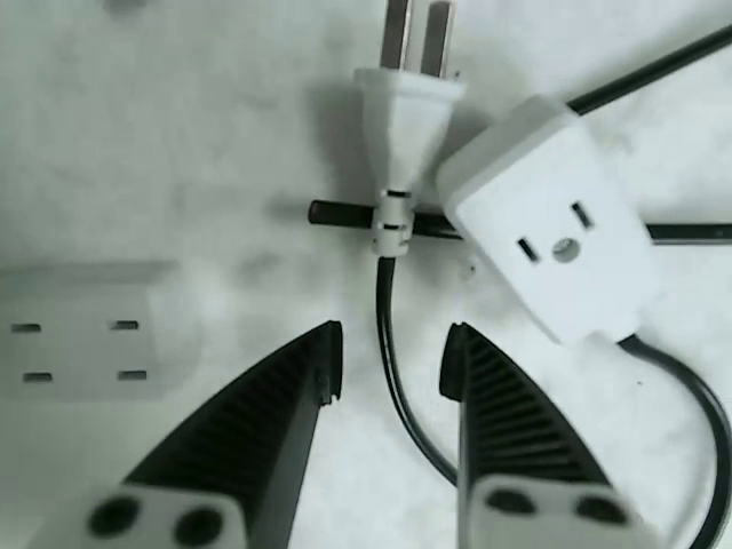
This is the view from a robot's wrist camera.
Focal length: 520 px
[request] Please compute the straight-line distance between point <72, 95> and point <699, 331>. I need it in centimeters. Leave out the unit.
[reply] 16.6
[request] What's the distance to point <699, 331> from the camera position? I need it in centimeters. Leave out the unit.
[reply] 13.7
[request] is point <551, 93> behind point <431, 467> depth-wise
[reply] no
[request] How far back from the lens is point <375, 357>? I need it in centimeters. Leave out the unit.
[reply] 13.9
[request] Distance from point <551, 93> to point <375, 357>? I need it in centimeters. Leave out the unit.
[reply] 7.8
